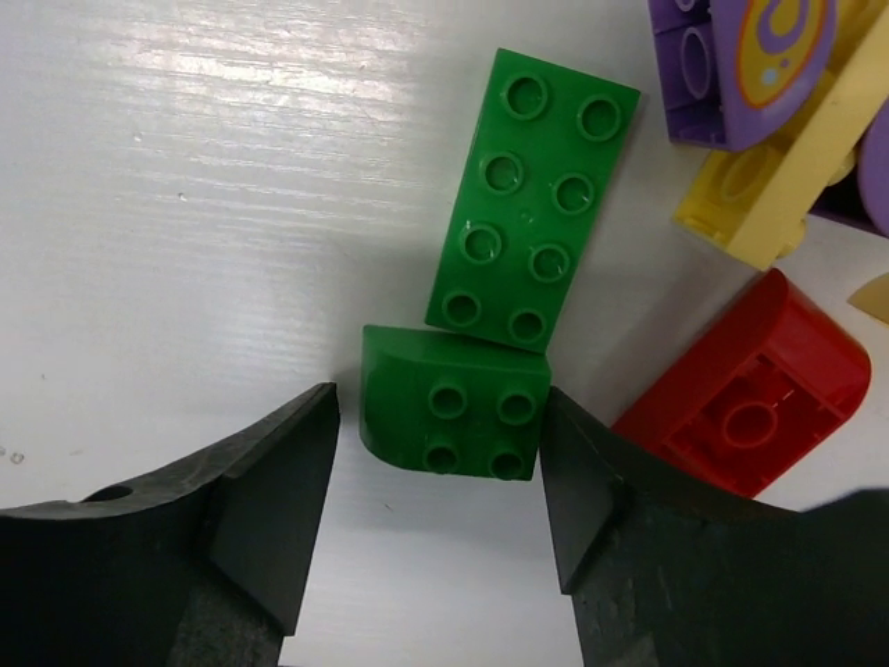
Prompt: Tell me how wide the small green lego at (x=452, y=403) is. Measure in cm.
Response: roughly 4.4 cm

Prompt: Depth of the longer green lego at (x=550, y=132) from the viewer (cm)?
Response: roughly 11.6 cm

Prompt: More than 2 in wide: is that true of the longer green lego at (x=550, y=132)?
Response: no

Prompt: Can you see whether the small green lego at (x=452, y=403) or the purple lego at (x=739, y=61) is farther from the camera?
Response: the small green lego

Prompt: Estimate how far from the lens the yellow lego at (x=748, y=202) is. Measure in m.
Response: roughly 0.103 m

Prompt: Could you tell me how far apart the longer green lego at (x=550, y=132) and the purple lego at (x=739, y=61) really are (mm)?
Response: roughly 38 mm

